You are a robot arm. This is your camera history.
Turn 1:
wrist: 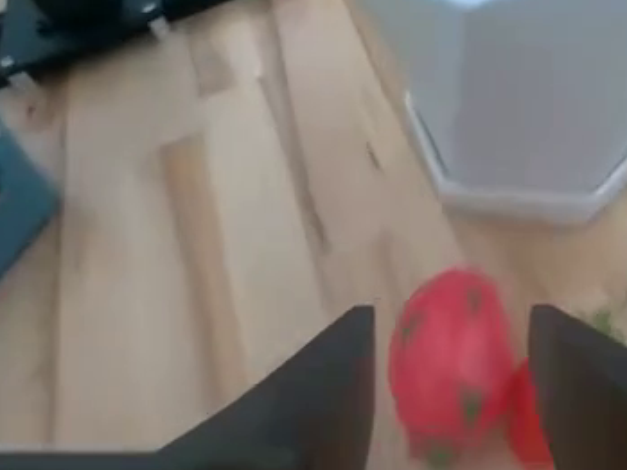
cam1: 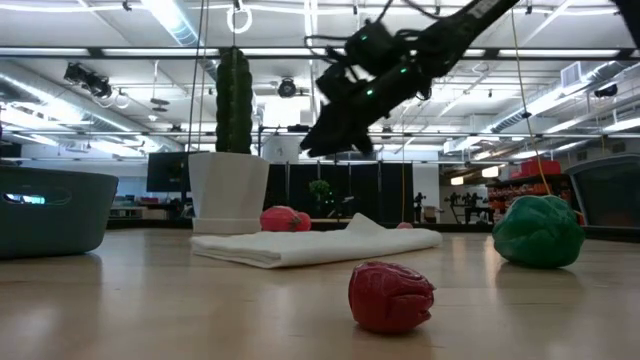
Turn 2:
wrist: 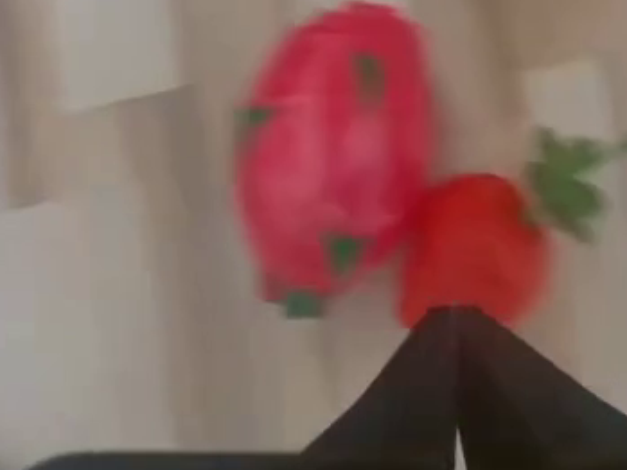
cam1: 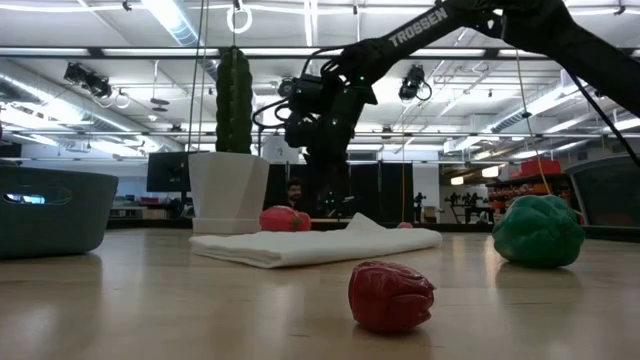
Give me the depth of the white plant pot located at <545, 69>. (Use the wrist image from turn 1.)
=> Around 0.184 metres.
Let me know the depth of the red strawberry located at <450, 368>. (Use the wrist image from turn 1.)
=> Around 0.199 metres.
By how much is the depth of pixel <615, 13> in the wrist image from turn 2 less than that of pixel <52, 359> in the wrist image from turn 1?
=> 0.168 metres.
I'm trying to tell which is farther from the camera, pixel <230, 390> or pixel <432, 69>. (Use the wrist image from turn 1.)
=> Pixel <230, 390>.
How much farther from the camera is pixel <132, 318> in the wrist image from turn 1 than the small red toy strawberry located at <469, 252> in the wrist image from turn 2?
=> 0.187 metres.
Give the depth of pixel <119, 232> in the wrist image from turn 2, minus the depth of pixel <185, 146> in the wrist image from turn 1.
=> -0.189 metres.
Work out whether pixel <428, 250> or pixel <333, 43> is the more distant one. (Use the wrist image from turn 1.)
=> Pixel <333, 43>.
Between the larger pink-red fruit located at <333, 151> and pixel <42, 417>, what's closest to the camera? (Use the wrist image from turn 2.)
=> The larger pink-red fruit located at <333, 151>.
